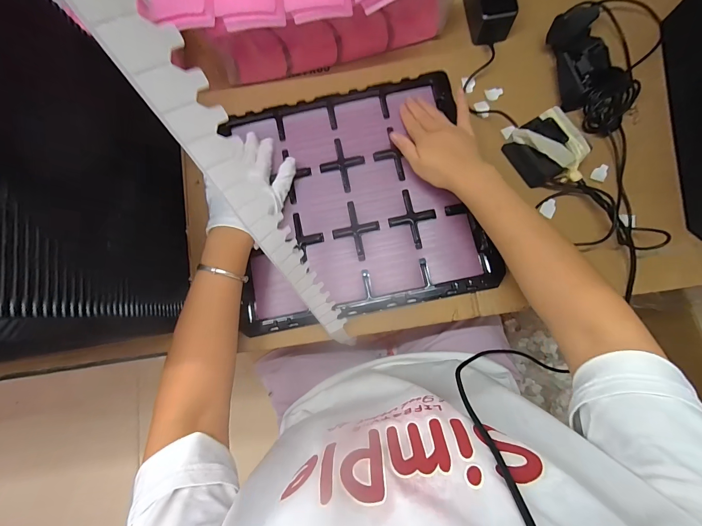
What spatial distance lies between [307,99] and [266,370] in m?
0.46

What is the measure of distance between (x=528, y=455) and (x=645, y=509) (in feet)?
0.22

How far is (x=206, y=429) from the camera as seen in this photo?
0.33m

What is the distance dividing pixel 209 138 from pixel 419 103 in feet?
1.27

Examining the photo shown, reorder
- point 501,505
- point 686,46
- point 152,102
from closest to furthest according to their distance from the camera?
point 152,102, point 501,505, point 686,46

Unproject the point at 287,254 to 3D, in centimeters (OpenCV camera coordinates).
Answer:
(-5.9, -0.8, 29.4)

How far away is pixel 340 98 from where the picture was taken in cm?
48.6

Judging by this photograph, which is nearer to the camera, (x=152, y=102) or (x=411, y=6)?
(x=152, y=102)

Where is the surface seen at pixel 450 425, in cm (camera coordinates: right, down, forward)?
(8.9, 14.6, 28.3)

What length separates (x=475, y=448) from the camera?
0.25m

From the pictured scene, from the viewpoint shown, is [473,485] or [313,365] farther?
[313,365]

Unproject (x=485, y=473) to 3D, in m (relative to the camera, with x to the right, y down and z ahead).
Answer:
(0.098, 0.154, 0.231)

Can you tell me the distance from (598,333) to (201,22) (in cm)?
53.9

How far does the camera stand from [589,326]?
0.31 m

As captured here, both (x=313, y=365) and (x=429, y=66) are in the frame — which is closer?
(x=429, y=66)

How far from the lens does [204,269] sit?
0.37m

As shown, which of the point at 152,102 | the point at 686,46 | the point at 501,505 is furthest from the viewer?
the point at 686,46

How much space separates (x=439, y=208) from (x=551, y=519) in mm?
347

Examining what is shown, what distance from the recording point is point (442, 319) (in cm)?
43.5

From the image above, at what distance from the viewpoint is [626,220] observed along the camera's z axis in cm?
43.1

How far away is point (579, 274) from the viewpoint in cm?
32.2

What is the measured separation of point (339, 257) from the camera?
0.45 m

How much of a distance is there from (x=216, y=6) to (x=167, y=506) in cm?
50.5
